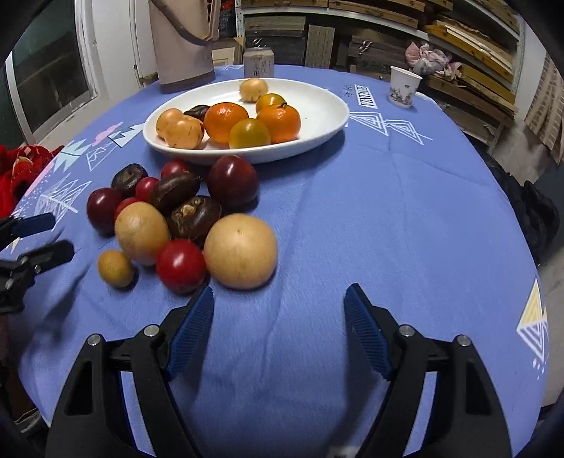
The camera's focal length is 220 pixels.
Judging by the image, how wide do you think the tan round fruit at (241, 245) is?

1.7 inches.

How far does the camera sit from the white oval plate at (324, 113)?

10.0 inches.

i need the depth for the tan round fruit at (241, 245)

4.5 inches.

dist the round orange fruit at (224, 115) to the white oval plate at (324, 113)?

5.5 inches.

